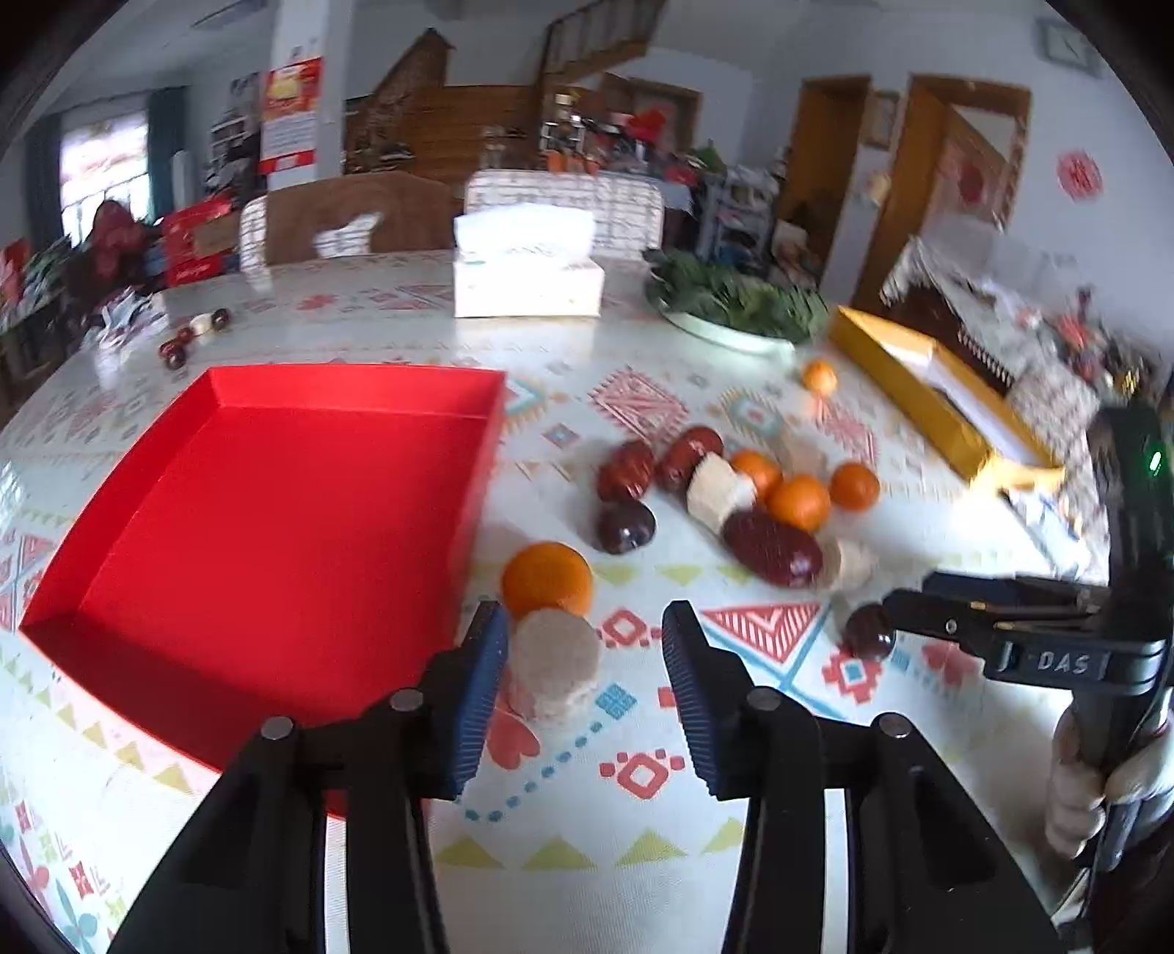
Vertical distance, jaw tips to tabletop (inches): 1.9
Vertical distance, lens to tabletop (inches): 6.4
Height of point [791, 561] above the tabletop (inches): 0.9
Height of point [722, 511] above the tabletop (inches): 0.8
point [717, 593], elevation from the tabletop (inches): 0.0
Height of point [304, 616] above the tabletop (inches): 0.0
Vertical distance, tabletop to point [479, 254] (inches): 2.4
